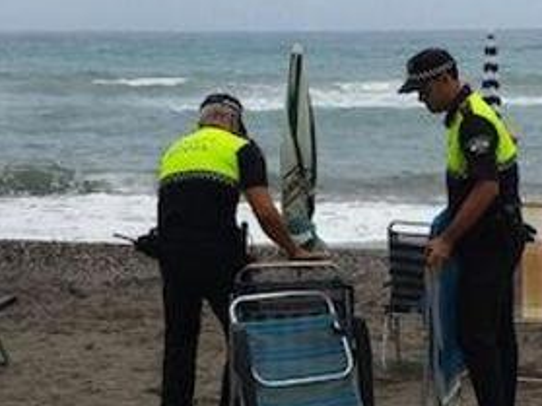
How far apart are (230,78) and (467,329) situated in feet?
124

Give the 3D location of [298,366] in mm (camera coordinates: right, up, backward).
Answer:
(110, -656, -5526)

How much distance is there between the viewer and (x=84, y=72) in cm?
4359

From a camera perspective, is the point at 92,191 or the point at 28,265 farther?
the point at 92,191

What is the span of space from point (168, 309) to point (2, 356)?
2.21m

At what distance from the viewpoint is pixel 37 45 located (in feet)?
240

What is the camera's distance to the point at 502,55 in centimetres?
5493

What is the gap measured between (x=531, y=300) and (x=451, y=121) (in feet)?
9.03

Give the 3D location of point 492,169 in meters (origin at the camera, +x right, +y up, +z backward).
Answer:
(0.83, 0.13, -5.13)

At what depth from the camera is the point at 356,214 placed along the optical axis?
1602 centimetres

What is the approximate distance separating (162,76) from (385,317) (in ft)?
118

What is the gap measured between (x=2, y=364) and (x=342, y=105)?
25.1 meters

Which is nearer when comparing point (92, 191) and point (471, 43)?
point (92, 191)

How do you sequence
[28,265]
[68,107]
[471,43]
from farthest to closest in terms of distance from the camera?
[471,43] > [68,107] > [28,265]

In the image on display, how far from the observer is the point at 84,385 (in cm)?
714

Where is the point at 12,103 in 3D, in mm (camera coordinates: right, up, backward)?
(-5998, 2304, -33487)

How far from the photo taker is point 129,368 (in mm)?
7580

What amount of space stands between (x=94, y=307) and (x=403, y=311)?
3117 millimetres

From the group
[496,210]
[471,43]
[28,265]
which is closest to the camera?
[496,210]

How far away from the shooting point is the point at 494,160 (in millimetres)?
5152

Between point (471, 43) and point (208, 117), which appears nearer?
point (208, 117)

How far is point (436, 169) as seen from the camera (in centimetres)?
2078

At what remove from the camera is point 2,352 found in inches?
298
